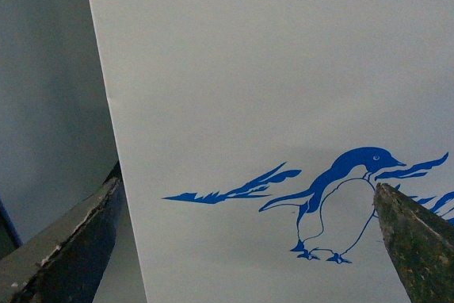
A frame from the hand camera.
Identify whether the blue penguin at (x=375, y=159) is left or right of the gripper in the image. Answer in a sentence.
Compared with the jaws, the blue penguin at (x=375, y=159) is off to the right.

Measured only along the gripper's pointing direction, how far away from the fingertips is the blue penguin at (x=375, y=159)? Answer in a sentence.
The fingertips would come level with the blue penguin at (x=375, y=159) after a forward move of 10.4 cm.

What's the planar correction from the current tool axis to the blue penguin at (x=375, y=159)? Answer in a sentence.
The sideways and vertical offset from the gripper's axis to the blue penguin at (x=375, y=159) is 10.2 cm right and 6.3 cm down.

